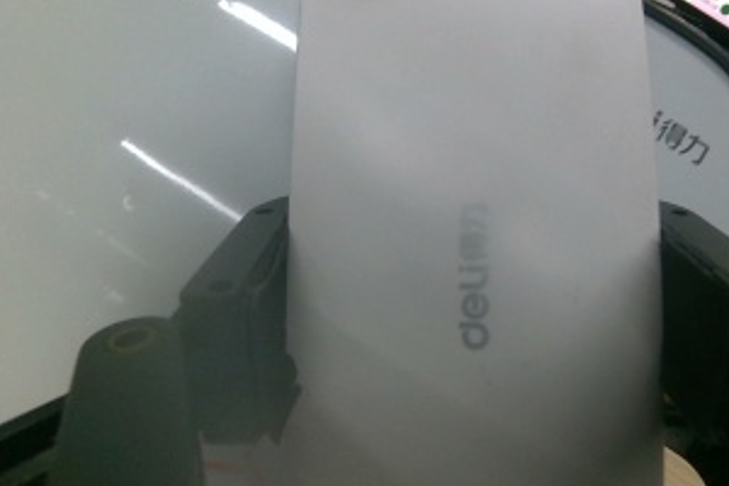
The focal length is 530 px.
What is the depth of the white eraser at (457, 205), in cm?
8.4
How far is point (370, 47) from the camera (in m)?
0.085
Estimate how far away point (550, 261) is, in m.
0.081
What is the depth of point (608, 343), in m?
0.081
